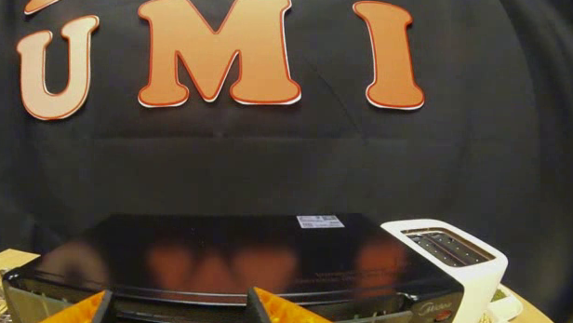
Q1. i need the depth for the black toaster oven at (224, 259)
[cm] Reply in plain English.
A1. The range from the camera to the black toaster oven at (224, 259) is 21.4 centimetres.

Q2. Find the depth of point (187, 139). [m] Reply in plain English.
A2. In camera coordinates, point (187, 139) has a depth of 0.610 metres.

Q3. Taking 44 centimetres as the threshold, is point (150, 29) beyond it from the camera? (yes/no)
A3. Yes

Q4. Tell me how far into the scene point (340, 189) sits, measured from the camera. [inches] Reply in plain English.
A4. Relative to the camera, point (340, 189) sits at a depth of 25.3 inches.

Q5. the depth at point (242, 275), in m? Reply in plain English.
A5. The estimated depth of point (242, 275) from the camera is 0.191 metres.

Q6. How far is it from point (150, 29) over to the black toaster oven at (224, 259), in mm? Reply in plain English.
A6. The segment joining point (150, 29) and the black toaster oven at (224, 259) has a length of 626 millimetres.

